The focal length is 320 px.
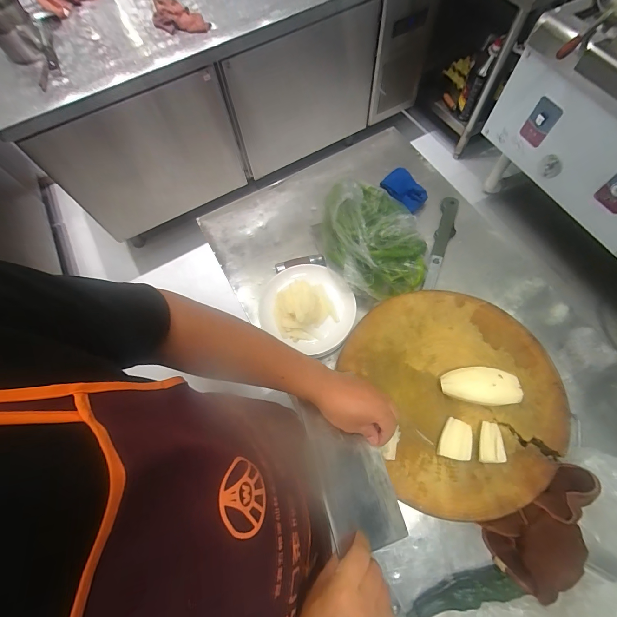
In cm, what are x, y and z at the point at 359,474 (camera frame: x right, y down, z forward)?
(7.0, 22.6, 43.3)

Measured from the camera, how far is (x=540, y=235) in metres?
1.670

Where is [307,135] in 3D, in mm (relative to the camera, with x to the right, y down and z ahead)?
(-4, -916, 1682)

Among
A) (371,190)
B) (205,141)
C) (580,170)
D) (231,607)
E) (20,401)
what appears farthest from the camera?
(205,141)

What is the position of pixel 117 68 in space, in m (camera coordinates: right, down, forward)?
(-0.665, -0.837, 1.105)

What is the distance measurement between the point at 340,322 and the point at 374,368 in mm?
124

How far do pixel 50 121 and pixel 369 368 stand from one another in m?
1.216

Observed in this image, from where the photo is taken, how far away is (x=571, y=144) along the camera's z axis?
3.732 feet

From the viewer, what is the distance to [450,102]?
1797mm

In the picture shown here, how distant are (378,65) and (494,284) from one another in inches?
57.76

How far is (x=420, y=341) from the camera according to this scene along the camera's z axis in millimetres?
563

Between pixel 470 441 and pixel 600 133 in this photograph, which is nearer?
pixel 470 441

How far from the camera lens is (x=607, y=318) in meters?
1.534

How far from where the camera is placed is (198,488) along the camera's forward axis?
266mm

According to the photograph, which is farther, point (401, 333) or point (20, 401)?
point (401, 333)

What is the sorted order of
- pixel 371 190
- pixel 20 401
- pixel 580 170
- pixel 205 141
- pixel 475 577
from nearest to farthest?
pixel 20 401 → pixel 475 577 → pixel 371 190 → pixel 580 170 → pixel 205 141

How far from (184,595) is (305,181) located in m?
0.808

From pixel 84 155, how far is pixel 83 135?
0.091m

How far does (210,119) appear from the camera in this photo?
1369 mm

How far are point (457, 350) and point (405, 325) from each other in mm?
97

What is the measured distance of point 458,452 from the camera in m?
0.478

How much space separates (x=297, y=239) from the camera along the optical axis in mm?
746

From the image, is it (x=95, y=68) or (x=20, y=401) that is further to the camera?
(x=95, y=68)
